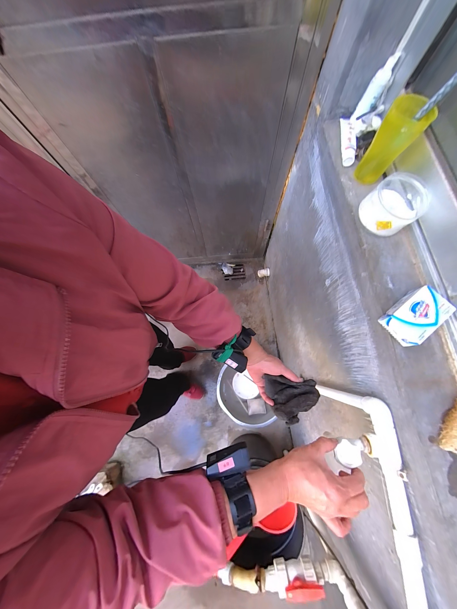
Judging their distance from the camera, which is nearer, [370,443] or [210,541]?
[210,541]

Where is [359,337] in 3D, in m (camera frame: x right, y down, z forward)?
(0.310, 0.079, 0.459)

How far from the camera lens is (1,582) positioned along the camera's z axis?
154mm

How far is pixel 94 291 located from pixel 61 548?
0.841 feet

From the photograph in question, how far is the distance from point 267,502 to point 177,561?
0.13 m

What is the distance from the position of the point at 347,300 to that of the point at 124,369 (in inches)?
19.96

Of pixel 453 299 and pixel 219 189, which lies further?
pixel 219 189

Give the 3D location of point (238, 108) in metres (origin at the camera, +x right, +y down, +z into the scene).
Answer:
(0.034, -0.631, 0.623)

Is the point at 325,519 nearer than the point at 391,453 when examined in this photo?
Yes

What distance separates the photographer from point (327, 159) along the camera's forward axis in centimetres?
53.6

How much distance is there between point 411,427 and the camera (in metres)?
0.34

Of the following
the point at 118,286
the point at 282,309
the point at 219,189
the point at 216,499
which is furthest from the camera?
the point at 282,309

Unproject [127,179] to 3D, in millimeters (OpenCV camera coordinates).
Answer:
(-414, -511, 792)

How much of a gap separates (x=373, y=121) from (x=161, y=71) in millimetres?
574

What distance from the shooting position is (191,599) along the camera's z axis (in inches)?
39.99

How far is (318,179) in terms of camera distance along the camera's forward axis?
0.59 metres

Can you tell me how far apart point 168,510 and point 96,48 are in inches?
38.62

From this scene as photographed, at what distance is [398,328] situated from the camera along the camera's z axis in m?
0.35

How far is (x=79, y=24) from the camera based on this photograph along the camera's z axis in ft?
1.48

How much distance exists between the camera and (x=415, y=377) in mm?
352

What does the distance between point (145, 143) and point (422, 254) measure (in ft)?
2.85

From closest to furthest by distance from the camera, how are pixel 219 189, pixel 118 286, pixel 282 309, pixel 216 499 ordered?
1. pixel 118 286
2. pixel 216 499
3. pixel 219 189
4. pixel 282 309

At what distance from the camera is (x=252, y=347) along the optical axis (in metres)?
0.45
